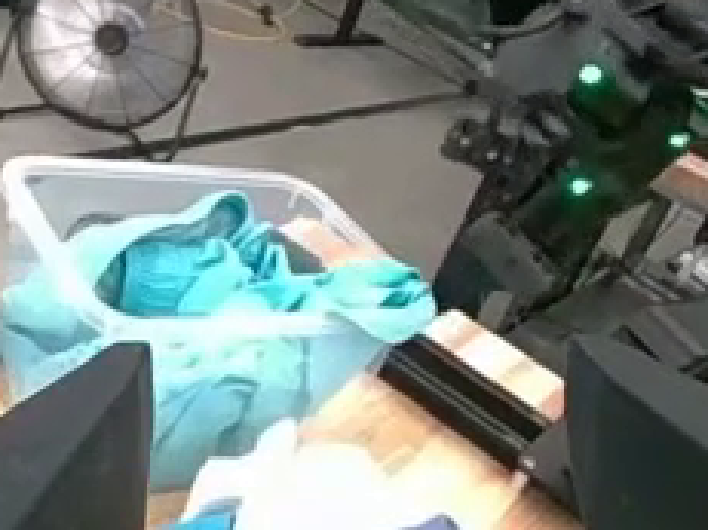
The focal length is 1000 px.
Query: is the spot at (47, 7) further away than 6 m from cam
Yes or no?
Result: No.
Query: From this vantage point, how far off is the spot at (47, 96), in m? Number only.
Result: 2.99
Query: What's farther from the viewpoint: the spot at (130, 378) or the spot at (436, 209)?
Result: spot at (436, 209)
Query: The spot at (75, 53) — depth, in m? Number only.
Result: 2.97
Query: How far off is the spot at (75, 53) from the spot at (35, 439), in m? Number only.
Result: 3.08
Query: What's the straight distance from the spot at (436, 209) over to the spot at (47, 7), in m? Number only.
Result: 1.44
